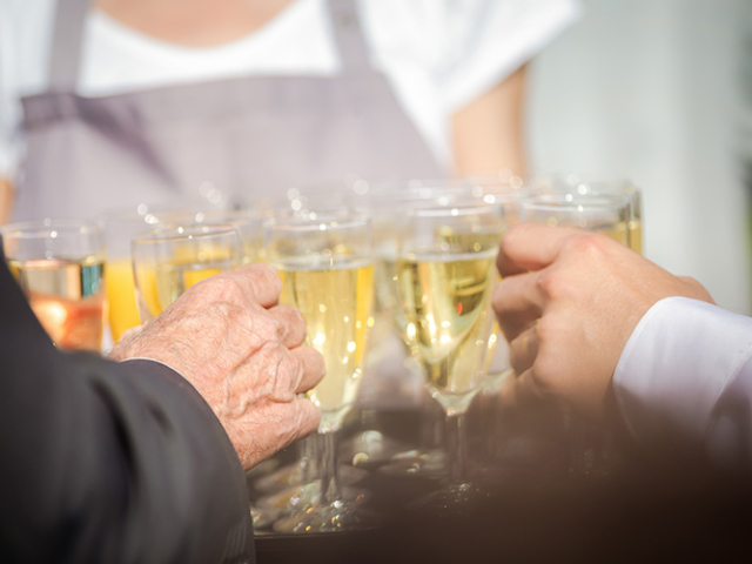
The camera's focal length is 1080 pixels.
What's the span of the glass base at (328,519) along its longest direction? 53 mm.
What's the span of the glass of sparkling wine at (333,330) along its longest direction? 180 mm.
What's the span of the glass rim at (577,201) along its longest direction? 63 mm.
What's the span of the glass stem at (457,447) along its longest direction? 41 mm.
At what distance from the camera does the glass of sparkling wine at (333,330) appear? 614 mm.
